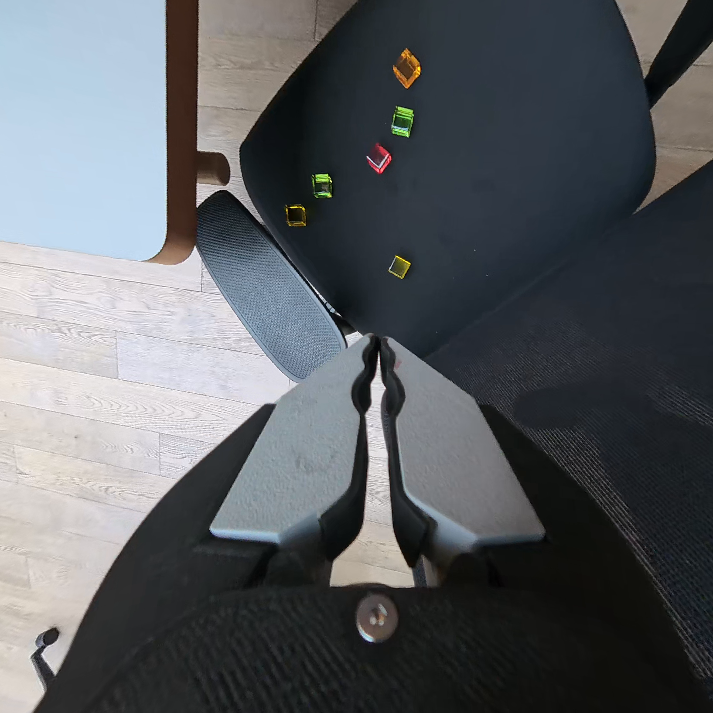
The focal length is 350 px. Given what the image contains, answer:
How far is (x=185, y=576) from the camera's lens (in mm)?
59

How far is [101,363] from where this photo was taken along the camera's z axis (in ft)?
4.115

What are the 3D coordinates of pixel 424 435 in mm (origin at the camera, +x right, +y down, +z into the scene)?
(17, 19, 84)

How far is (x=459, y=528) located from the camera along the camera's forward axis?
0.062 m

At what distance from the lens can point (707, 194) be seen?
275 millimetres

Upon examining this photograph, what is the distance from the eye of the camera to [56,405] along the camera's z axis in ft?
4.353

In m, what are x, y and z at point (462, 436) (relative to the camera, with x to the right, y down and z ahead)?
(0.026, 0.020, 0.083)

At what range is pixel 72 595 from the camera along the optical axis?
1496 millimetres

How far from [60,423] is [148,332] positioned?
526 mm

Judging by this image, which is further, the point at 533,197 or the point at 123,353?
the point at 123,353

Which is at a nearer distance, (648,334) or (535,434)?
(535,434)

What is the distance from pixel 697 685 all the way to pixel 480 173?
564mm

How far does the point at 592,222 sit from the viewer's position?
0.489 metres

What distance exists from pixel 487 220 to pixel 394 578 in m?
1.165

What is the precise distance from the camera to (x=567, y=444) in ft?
0.646

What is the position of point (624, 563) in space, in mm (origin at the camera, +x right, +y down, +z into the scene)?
(46, 36, 55)

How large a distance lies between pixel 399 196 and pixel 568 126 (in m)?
0.237

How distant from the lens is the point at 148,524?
68mm

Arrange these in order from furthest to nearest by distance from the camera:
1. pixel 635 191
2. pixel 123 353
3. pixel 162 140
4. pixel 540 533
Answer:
1. pixel 123 353
2. pixel 635 191
3. pixel 162 140
4. pixel 540 533

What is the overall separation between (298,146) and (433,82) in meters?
0.204

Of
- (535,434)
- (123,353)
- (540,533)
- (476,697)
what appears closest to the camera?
(476,697)

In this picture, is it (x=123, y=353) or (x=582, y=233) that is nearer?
(x=582, y=233)

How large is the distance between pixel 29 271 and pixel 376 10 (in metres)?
1.335
